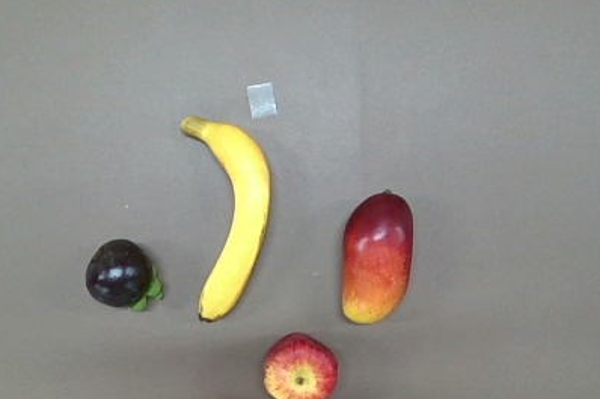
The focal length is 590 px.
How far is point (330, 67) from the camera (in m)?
0.543
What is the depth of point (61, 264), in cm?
57.2
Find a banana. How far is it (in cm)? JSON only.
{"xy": [240, 157], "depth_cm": 52.1}
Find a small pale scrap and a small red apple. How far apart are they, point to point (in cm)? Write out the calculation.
Small pale scrap: at (261, 97), depth ≈ 54.8 cm
Small red apple: at (300, 368), depth ≈ 52.3 cm
Offset across the image ≈ 25.4 cm
Depth offset = 54.8 - 52.3 = 2.5 cm
Distance = √(offset across the image² + depth offset²) = √(25.4² + 2.5²) = 25.5 cm
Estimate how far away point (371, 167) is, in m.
0.557
